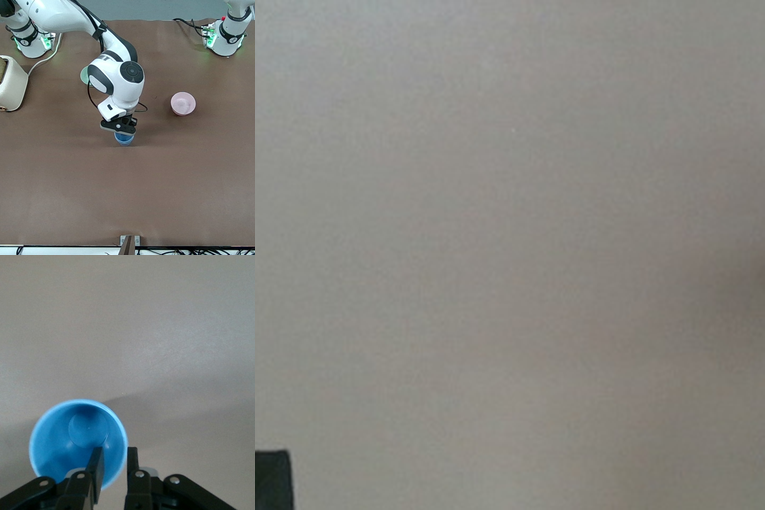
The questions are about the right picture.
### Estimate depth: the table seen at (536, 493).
I'd say 69.0 centimetres.

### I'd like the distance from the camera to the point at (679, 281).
63.3 centimetres or so.

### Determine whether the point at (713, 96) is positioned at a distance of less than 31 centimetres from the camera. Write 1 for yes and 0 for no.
0

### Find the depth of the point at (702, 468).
Roughly 66.8 centimetres.

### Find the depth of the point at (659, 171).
Roughly 61.4 centimetres.

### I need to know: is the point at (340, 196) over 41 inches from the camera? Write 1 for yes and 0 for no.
0

